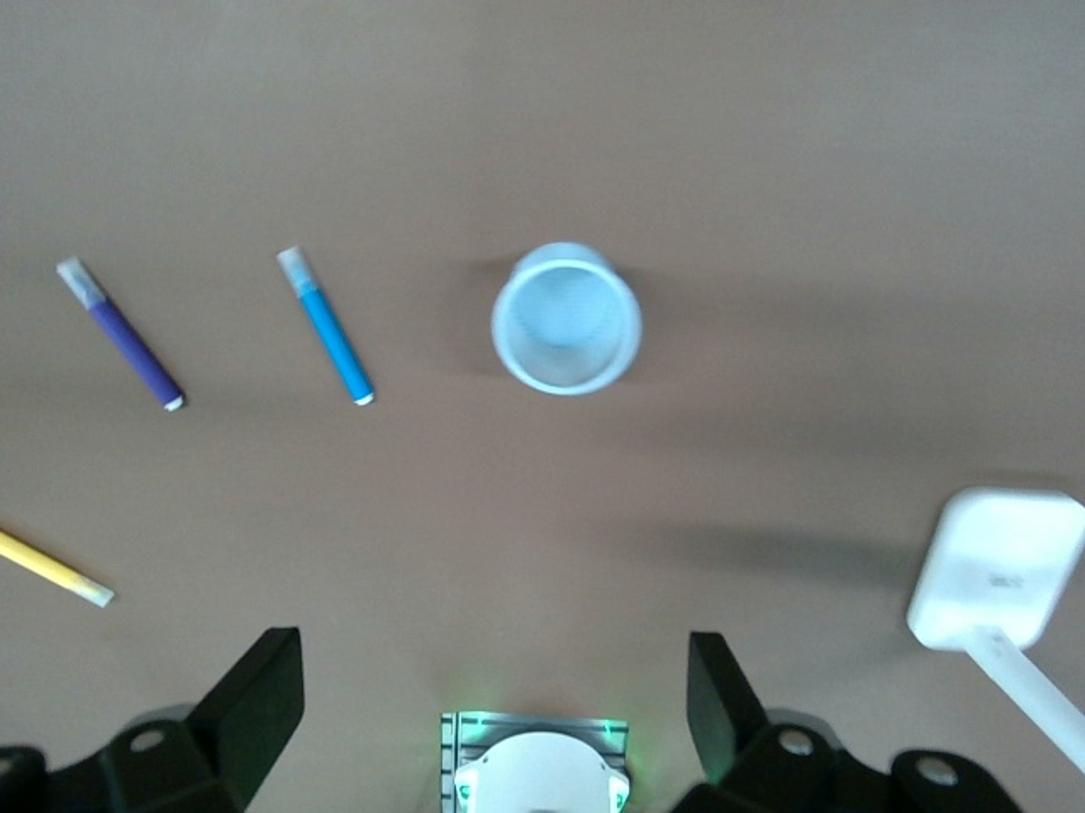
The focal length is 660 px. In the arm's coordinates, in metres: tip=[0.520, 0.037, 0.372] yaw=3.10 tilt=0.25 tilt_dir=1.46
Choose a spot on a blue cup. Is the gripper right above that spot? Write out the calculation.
Blue cup: pixel (567, 319)
Going straight down, the gripper lands at: (535, 315)
Offset right in the picture ~ 0.025 m
Offset up in the picture ~ -0.003 m
Picture right, in the arm's axes = (cos(yaw), sin(yaw)) = (cos(3.10), sin(3.10)) = (-0.999, 0.042)
Picture up, in the arm's axes = (-sin(yaw), cos(yaw)) = (-0.042, -0.999)
Move = offset right * picture right + offset up * picture up = 0.025 * (-0.999, 0.042) + (-0.003) * (-0.042, -0.999) = (-0.025, 0.004) m
Goal = tip + move = (0.520, 0.037) + (-0.025, 0.004) = (0.495, 0.041) m
Distance to move = sqrt((-0.025)**2 + 0.004**2) = 0.025 m
Lined up (within 0.02 m)? 0.025 >= 0.02, so no
